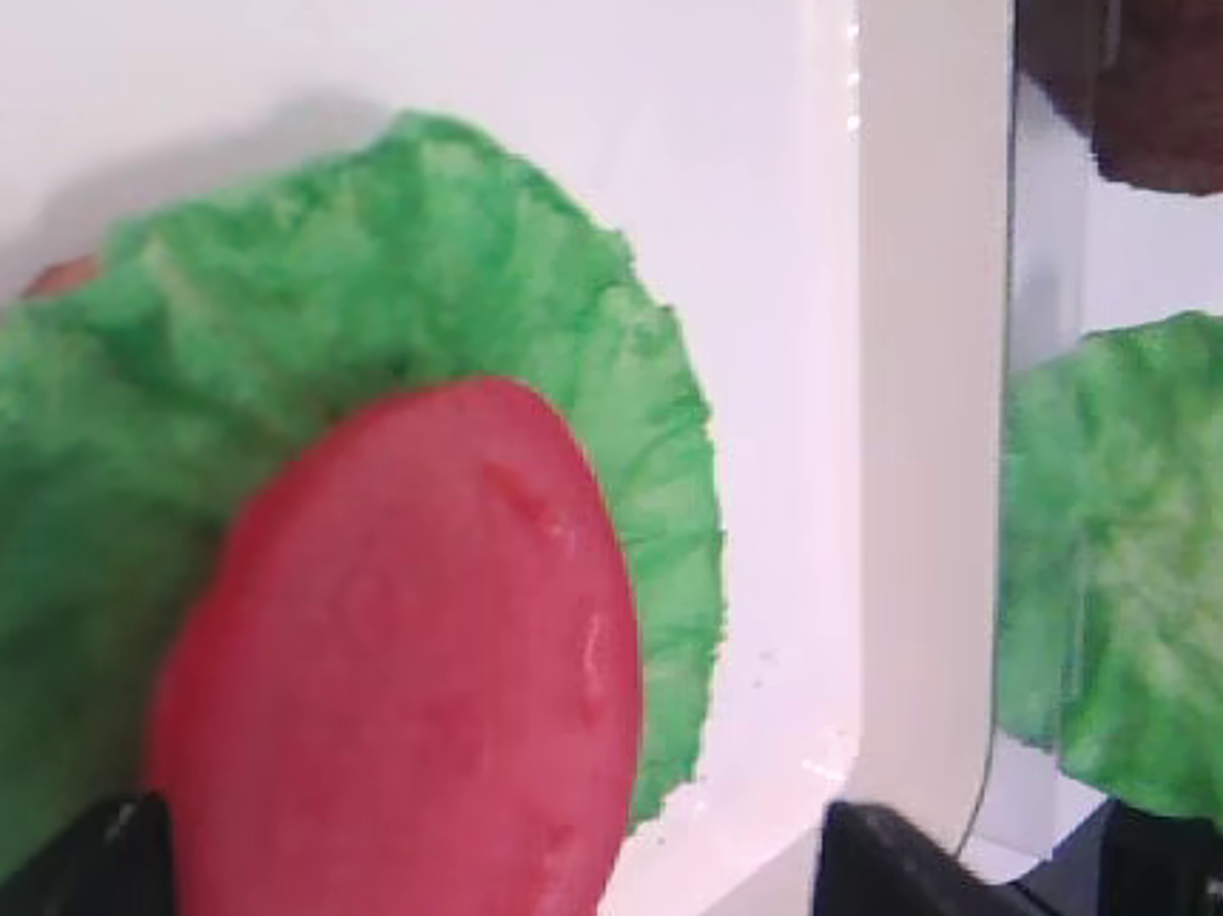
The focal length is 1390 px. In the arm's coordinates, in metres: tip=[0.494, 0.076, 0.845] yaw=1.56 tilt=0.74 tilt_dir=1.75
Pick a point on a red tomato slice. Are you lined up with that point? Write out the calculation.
Red tomato slice: pixel (399, 709)
Going straight down, the gripper lands at: (420, 816)
Offset right in the picture ≈ 0.000 m
Offset up in the picture ≈ 0.010 m
Picture right, in the arm's axes = (cos(yaw), sin(yaw)) = (cos(1.56), sin(1.56)) = (0.011, 1.000)
Picture up, in the arm's axes = (-sin(yaw), cos(yaw)) = (-1.000, 0.011)
Move = offset right * picture right + offset up * picture up = 0.000 * (0.011, 1.000) + 0.010 * (-1.000, 0.011) = (-0.010, 0.000) m
Goal = tip + move = (0.494, 0.076) + (-0.010, 0.000) = (0.484, 0.076) m
Length of the move = sqrt((-0.010)^2 + 0.000^2) = 0.010 m
Lined up (within 0.02 m)? 0.010 < 0.02, so yes
